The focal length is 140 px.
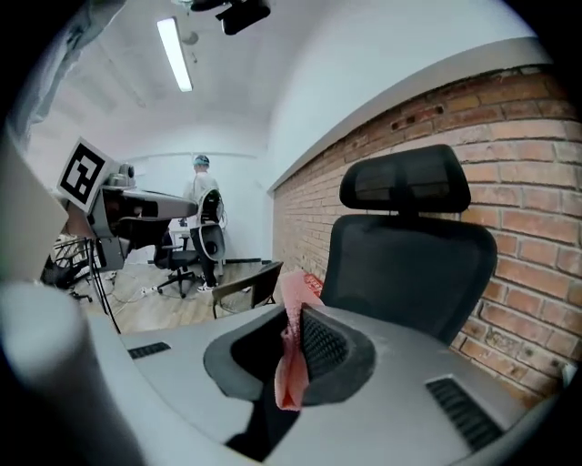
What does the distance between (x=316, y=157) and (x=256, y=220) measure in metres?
1.991

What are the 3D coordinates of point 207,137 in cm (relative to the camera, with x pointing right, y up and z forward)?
(-170.2, 187.5, 212.2)

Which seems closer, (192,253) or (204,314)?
(204,314)

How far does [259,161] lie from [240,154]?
414 millimetres

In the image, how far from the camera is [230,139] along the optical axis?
2292 mm

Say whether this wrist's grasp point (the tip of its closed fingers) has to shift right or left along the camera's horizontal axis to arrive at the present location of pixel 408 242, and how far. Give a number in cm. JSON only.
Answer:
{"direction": "right", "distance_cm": 34.1}

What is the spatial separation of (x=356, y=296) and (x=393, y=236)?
0.229 metres

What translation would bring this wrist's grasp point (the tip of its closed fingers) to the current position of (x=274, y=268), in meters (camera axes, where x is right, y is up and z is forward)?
(-0.121, -0.184, 0.762)

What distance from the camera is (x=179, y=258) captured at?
141.4 cm

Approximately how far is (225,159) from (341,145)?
245.8 cm

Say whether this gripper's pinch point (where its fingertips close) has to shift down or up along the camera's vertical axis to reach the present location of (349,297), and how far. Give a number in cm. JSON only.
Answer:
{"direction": "down", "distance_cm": 17.1}

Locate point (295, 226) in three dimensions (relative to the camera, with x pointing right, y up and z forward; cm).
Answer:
(1.4, 7.1, 151.3)

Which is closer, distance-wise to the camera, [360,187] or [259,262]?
[360,187]

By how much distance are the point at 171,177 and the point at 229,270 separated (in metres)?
2.166

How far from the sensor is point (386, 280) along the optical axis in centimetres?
35.2

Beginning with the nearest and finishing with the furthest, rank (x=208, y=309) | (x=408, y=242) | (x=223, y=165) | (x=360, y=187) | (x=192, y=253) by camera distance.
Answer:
(x=408, y=242) → (x=360, y=187) → (x=208, y=309) → (x=192, y=253) → (x=223, y=165)

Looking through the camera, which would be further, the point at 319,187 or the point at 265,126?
the point at 265,126

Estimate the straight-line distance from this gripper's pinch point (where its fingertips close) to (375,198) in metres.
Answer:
0.411

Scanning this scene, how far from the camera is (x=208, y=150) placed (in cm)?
218.7

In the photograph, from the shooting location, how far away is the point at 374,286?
1.236 feet

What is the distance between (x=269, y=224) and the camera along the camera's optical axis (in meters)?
2.759

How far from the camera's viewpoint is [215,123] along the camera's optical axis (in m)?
2.103

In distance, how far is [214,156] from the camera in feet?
7.373

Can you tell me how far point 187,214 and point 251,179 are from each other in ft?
8.927

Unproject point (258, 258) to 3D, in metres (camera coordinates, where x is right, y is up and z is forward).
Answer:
(-0.759, -0.551, 2.879)

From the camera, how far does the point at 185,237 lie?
69.39 inches

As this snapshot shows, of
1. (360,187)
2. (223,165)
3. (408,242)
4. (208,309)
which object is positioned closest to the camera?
(408,242)
